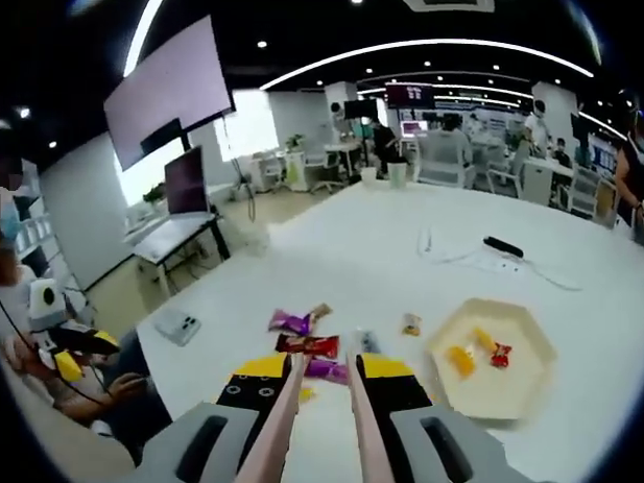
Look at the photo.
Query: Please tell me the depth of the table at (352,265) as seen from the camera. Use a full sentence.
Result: The distance between the lens and the table at (352,265) is 48.1 cm.
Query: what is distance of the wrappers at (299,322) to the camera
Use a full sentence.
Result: Judging by eye, the wrappers at (299,322) are 33.8 cm from the camera.
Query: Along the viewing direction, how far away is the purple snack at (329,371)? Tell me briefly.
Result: The depth of the purple snack at (329,371) is 25.1 cm.
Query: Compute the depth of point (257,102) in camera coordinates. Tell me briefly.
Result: Point (257,102) lies at roughly 442.7 cm from the camera.
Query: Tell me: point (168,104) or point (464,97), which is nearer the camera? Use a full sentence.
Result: From the camera's viewpoint, the closer of point (168,104) and point (464,97) is point (168,104).
